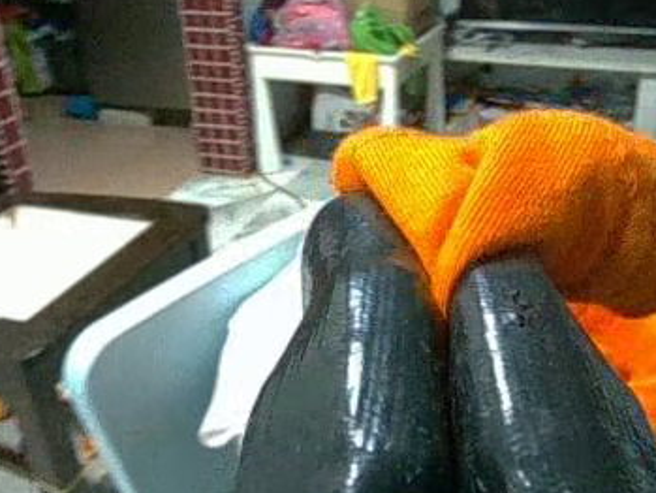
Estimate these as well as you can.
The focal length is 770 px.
Tell me how far it is between the spot at pixel (393,162) and the orange cloth @ (570,190). Use centimeters.
2.0 cm
Tell me how far it is between the spot at pixel (320,236) and the spot at pixel (653,258). Use centimeters.
4.3 cm
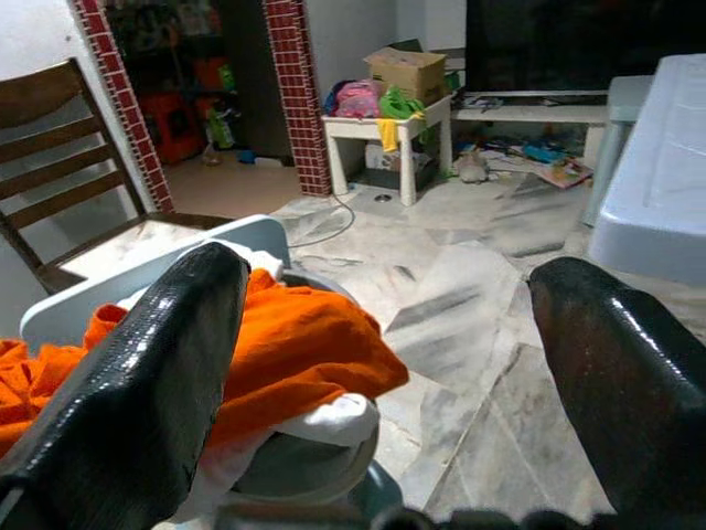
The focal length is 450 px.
Tell me how far it is between the spot at pixel (499,476) and the orange cloth @ (299,343). Use centimeters.
75.3 cm
Tell me how far it is between the spot at pixel (449,420) and the spot at pixel (117,331). Use centimeters.
111.2 cm
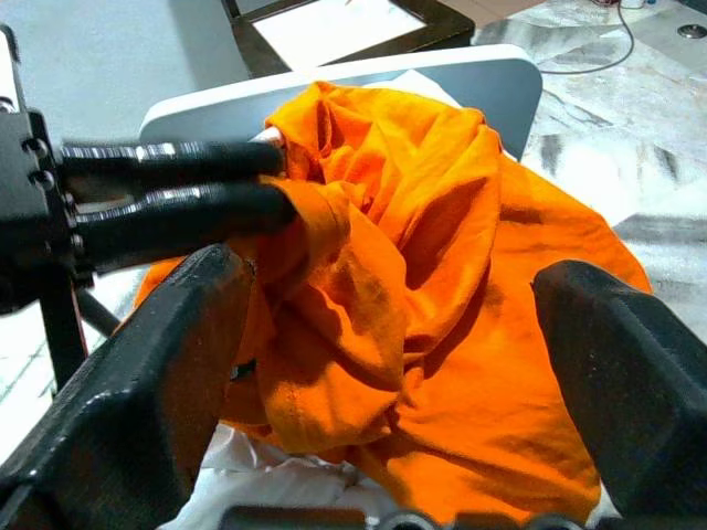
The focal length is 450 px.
Tell me how far it is between the spot at pixel (633,493) and the orange shirt @ (442,287). Use centimeters.
16.2 cm
Tell me how far it is between the spot at pixel (568,263) and the spot at pixel (244,232). Use centimeters.
10.5 cm
